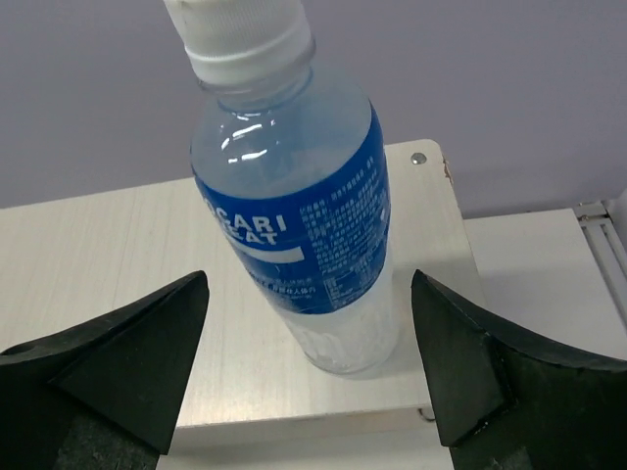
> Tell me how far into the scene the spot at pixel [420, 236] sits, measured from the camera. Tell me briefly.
The depth is 10.5 inches.
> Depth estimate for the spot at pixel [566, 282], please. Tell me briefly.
Its depth is about 22.6 inches.
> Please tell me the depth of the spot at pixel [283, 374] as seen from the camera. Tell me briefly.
About 9.3 inches from the camera.
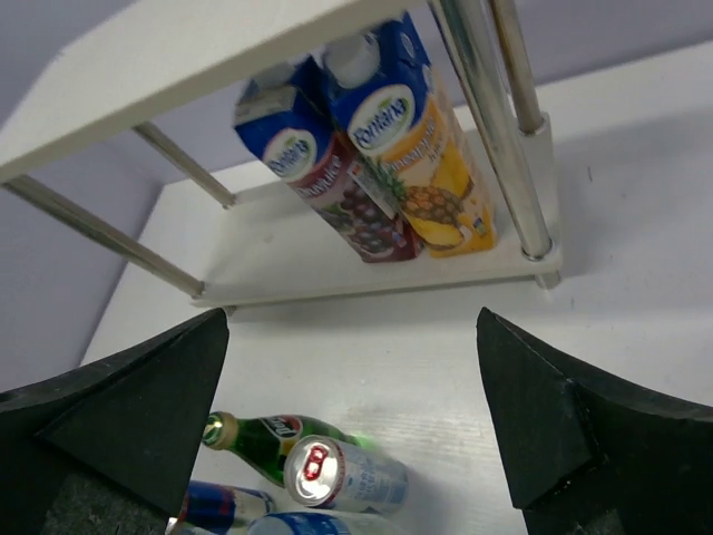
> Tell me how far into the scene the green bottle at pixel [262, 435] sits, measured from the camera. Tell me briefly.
The depth is 14.2 inches.
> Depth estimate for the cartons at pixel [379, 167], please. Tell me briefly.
Its depth is about 13.4 inches.
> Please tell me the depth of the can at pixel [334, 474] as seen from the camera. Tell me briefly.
About 12.9 inches from the camera.
